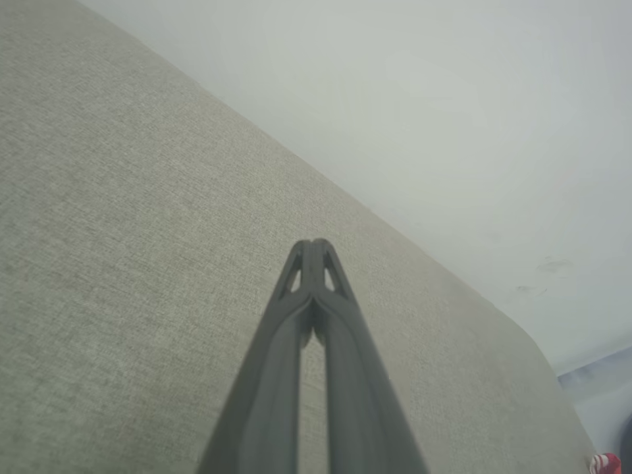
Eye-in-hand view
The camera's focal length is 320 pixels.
> Give me the depth of the spot at pixel (x=370, y=174). Round it.
64 cm
> Compare the depth of the spot at pixel (x=180, y=428) and the spot at pixel (x=276, y=20); which is closer to the camera?
the spot at pixel (x=180, y=428)
> How far does the camera sit from the spot at pixel (x=470, y=245)? Round it.
74 cm
> Pick the nearer of the spot at pixel (x=479, y=320) and the spot at pixel (x=303, y=85).
the spot at pixel (x=479, y=320)
> What's the depth to the spot at pixel (x=498, y=323)? Round it.
49 cm
